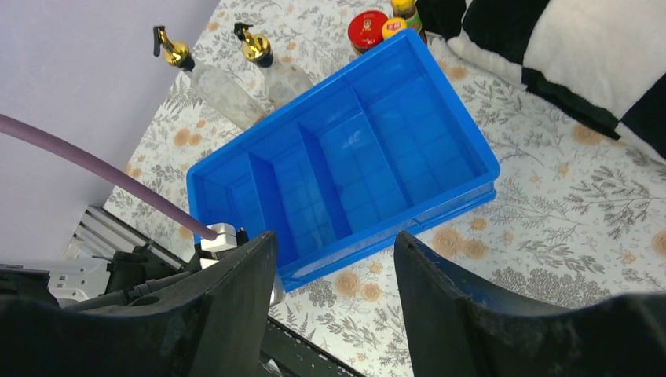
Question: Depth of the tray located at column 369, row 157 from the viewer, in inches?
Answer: 17.1

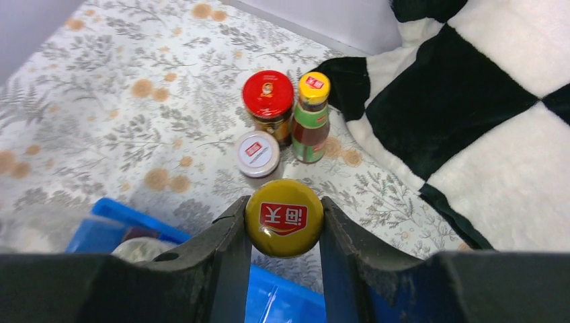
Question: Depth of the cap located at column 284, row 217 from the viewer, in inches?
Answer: 4.5

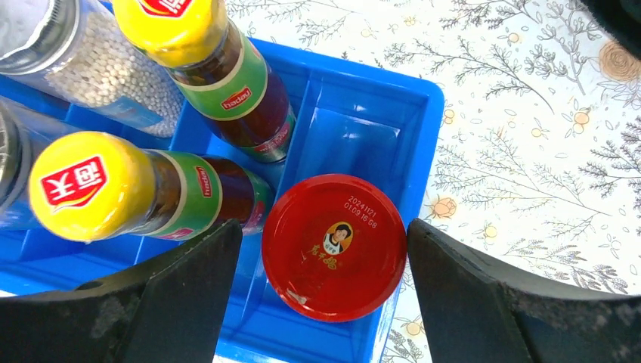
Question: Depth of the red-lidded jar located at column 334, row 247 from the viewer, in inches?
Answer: 5.7

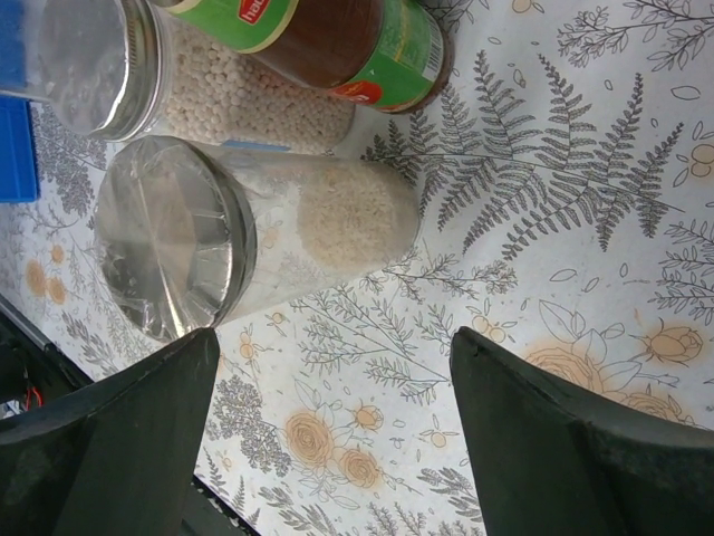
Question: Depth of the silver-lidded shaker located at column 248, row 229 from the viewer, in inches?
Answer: 6.0

